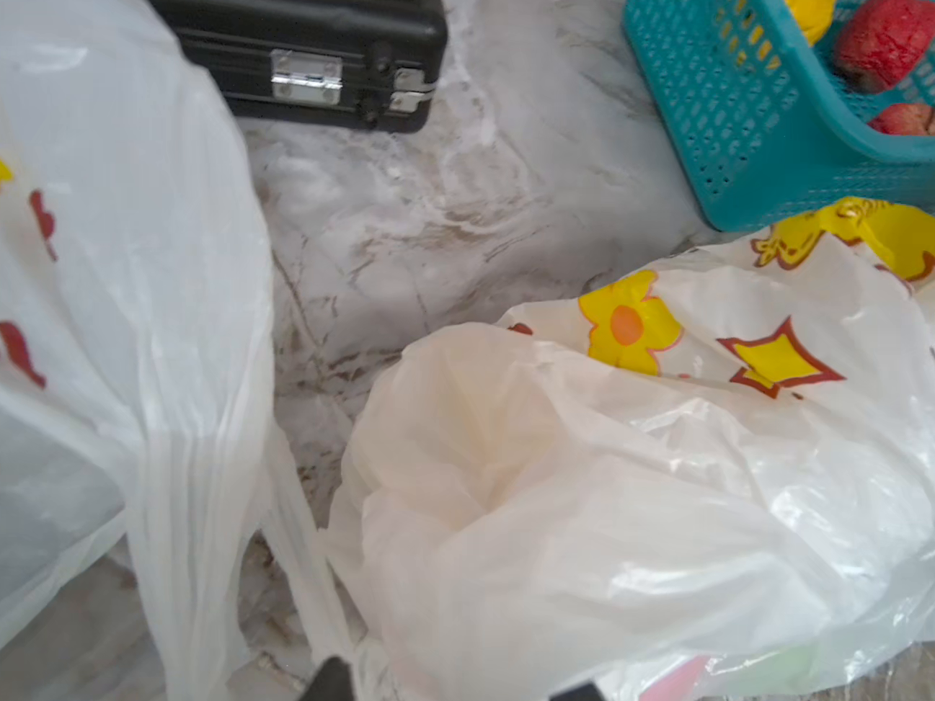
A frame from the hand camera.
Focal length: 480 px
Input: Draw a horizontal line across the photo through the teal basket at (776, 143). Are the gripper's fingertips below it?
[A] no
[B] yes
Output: B
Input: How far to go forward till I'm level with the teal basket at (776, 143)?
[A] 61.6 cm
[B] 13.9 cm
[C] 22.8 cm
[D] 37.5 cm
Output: C
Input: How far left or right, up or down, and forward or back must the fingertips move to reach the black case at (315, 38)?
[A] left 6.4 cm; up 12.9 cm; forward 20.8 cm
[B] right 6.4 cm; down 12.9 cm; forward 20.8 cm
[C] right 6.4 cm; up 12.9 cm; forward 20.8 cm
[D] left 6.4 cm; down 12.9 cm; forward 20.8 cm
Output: A
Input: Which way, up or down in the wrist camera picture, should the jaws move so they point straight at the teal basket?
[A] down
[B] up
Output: B
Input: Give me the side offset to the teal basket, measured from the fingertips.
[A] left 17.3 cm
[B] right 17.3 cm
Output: B
